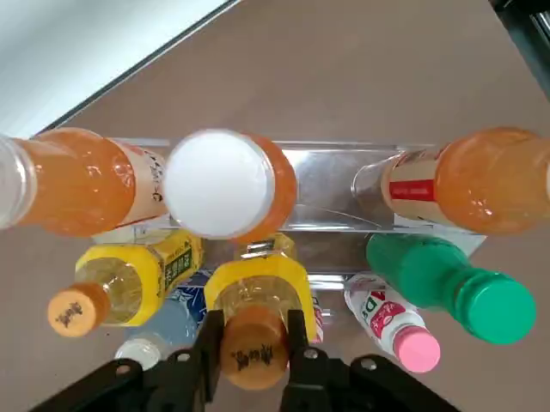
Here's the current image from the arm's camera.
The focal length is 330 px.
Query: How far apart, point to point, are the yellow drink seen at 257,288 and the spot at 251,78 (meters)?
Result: 0.399 m
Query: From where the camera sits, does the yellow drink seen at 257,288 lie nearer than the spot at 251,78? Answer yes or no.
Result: yes
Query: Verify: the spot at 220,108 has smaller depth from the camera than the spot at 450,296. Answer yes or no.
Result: no
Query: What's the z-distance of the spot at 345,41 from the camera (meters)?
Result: 0.488 m
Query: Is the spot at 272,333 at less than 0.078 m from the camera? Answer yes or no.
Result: no
